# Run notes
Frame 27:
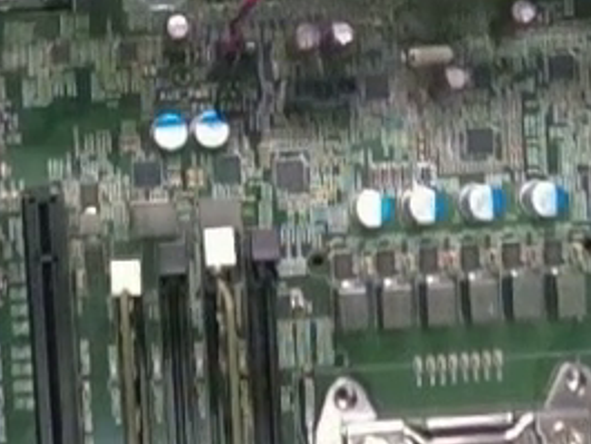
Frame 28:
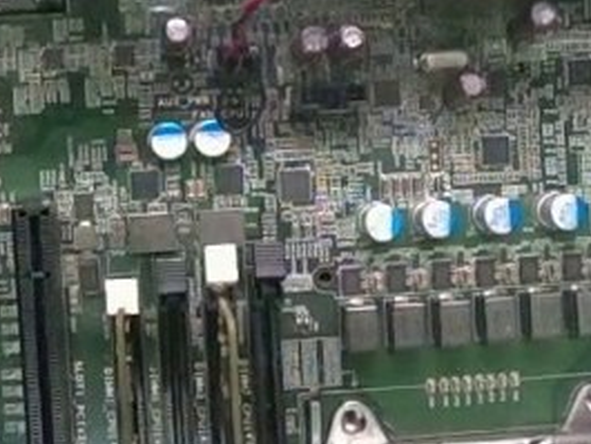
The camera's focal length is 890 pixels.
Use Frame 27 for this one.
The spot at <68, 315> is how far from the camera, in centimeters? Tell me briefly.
20.2 centimeters from the camera.

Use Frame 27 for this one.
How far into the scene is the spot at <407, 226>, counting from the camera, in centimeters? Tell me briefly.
About 21.5 centimeters.

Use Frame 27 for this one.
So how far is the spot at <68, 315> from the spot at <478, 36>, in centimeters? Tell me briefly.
Somewhere around 11.8 centimeters.

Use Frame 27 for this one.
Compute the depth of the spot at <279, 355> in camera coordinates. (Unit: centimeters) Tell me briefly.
Approximately 21.3 centimeters.

